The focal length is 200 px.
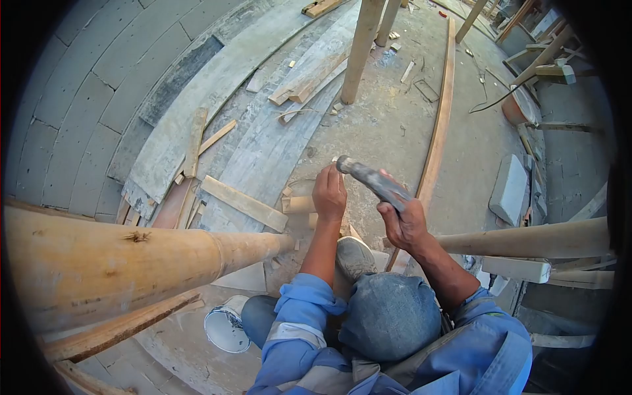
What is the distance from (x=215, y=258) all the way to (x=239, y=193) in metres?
0.564

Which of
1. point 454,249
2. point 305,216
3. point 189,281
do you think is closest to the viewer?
point 189,281

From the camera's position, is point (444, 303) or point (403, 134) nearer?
point (444, 303)

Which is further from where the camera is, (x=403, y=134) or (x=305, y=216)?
(x=403, y=134)

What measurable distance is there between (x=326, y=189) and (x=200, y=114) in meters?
0.645

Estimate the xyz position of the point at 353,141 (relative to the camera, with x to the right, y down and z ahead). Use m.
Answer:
(0.156, -0.252, 0.811)

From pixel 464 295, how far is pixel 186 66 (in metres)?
1.324

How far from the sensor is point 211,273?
0.177 m

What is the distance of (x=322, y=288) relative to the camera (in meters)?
0.368

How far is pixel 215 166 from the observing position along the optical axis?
731 millimetres

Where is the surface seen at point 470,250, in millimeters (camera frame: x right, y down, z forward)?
(406, 129, 406)

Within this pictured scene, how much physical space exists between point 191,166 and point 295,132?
1.482ft

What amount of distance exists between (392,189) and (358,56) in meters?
0.536

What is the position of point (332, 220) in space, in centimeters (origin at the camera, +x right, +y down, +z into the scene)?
(3.9, 4.5, 46.9)

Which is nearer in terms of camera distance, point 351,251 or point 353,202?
point 351,251

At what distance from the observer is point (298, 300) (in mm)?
345

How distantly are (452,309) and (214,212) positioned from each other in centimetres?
81.3

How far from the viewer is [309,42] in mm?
830

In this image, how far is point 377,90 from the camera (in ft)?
2.777

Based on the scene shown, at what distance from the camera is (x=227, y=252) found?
215 millimetres

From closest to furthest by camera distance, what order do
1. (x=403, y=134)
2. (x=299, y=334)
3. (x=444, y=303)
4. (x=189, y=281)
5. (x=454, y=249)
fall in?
(x=189, y=281), (x=299, y=334), (x=444, y=303), (x=454, y=249), (x=403, y=134)

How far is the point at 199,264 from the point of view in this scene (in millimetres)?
154

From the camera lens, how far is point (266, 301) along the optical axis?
0.522m
